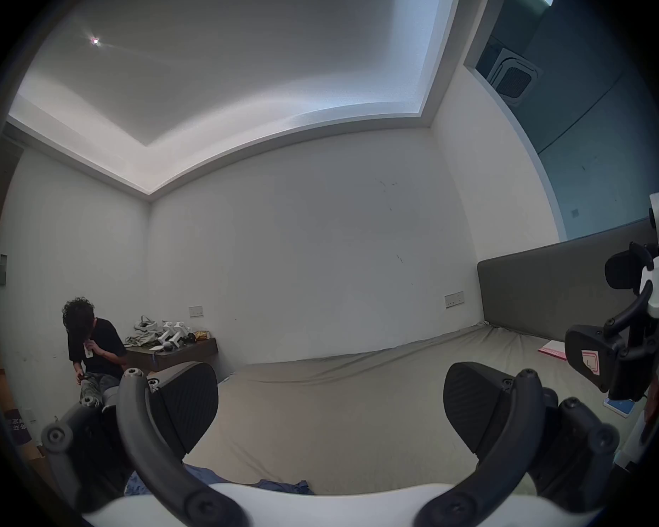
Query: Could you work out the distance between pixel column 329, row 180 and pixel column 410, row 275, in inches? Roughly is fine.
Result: 39
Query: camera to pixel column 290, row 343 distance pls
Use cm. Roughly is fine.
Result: 144
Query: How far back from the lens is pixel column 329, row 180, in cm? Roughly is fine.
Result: 156
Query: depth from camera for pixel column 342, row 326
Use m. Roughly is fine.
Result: 1.42
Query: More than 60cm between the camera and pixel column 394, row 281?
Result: Yep
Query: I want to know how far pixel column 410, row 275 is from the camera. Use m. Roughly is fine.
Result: 1.41
